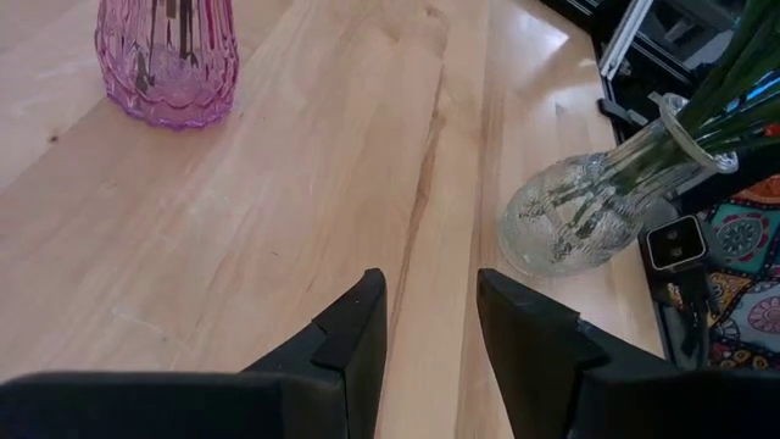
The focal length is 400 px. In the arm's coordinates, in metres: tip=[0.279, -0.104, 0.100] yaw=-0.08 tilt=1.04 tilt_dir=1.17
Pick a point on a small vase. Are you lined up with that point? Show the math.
Small vase: at (575, 211)
Where the gripper would land if it went straight down: (310, 377)
Gap right in the image ≈ 0.126 m
Gap up in the image ≈ 0.092 m
Image right, in the arm's axes = (cos(yaw), sin(yaw)) = (cos(-0.08), sin(-0.08)) = (0.997, -0.080)
Image up, in the arm's axes = (-sin(yaw), cos(yaw)) = (0.080, 0.997)
Move = gap right · image right + gap up · image up = 0.126 · (0.997, -0.080) + 0.092 · (0.080, 0.997) = (0.133, 0.082) m
New position = tip + move = (0.279, -0.104) + (0.133, 0.082) = (0.412, -0.022) m
Length of the move = √(0.133² + 0.082²) = 0.156 m
Lined up (within 0.02 m)? 0.156 ≥ 0.02, so no
